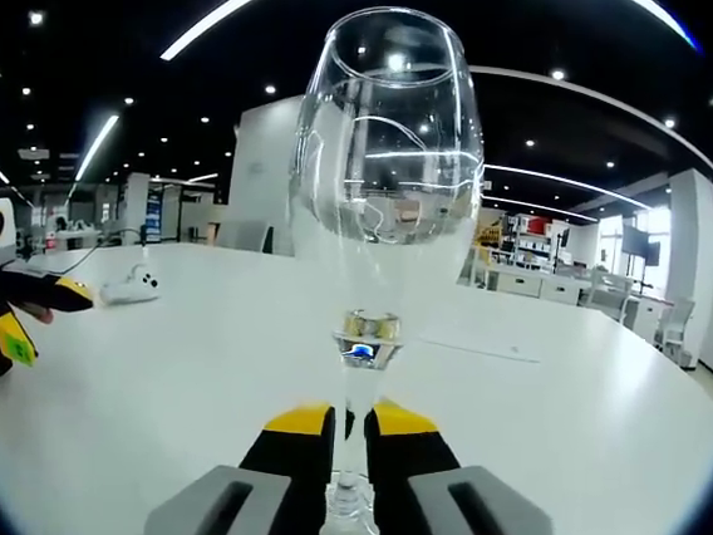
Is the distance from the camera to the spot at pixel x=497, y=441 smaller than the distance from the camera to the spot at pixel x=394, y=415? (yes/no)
no
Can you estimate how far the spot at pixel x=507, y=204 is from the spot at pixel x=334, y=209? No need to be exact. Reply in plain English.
The real-world distance between the spot at pixel x=334, y=209 and the spot at pixel x=507, y=204 is approximately 6.4 meters.
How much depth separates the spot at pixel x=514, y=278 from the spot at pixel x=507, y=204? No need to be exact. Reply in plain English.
Seen from the camera, the spot at pixel x=507, y=204 lies further off than the spot at pixel x=514, y=278 by about 3.2 meters.
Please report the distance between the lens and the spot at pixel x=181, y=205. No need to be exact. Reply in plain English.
From the lens, the spot at pixel x=181, y=205 is about 5.9 meters away.
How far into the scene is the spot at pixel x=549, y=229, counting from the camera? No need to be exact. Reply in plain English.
The spot at pixel x=549, y=229 has a depth from the camera of 5.0 meters.
